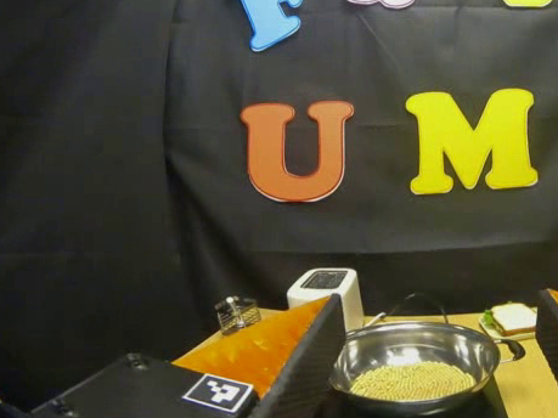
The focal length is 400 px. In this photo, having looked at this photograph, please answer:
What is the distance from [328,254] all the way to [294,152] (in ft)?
1.021

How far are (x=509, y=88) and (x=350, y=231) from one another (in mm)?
599

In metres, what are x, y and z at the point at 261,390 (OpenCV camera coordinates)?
(-0.012, 0.061, 0.107)

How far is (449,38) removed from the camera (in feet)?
2.801

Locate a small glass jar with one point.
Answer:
[237,314]

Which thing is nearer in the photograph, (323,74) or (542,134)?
(542,134)

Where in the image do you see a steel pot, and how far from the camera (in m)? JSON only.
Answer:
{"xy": [415, 356], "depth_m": 0.563}

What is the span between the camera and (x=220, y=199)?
1.098 meters

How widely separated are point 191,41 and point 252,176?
1.680ft

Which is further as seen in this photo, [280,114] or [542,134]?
[280,114]

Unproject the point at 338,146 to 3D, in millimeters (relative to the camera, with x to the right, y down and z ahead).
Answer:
(152, -182, 981)

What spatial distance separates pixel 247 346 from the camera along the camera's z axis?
13.4 centimetres

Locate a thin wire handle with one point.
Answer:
(410, 297)

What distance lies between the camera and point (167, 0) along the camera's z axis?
1.018 m

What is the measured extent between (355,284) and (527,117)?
0.644 meters

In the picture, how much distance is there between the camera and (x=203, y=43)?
3.586 feet

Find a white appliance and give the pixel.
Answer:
[326,289]

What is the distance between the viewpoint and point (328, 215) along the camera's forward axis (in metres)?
1.002

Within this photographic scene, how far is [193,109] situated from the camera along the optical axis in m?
1.107

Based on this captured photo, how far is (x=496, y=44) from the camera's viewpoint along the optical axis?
0.807 meters

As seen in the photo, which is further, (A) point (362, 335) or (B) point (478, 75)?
(B) point (478, 75)
